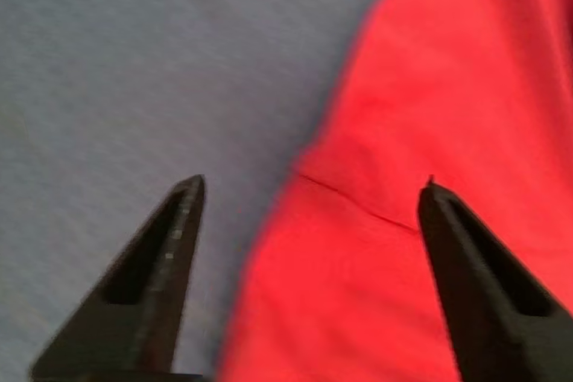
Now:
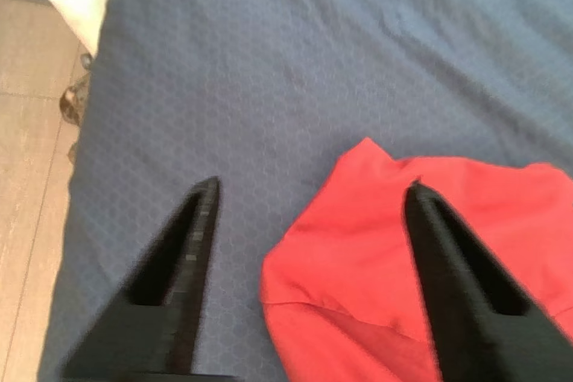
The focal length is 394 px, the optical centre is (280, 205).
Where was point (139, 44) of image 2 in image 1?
out of view
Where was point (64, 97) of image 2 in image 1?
out of view
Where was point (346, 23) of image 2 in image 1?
out of view
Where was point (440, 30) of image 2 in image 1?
out of view
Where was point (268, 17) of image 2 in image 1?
out of view
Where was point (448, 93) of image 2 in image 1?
out of view
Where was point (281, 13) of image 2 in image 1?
out of view
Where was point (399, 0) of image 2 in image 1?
out of view
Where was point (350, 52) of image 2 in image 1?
out of view
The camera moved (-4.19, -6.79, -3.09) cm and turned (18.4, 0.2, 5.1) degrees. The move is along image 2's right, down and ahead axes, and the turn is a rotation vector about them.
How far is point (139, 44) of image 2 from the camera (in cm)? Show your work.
In image 1: out of view, so can't triangulate
Depth ≈ 22.9 cm
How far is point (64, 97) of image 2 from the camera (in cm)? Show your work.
In image 1: out of view, so can't triangulate
Depth ≈ 73.3 cm
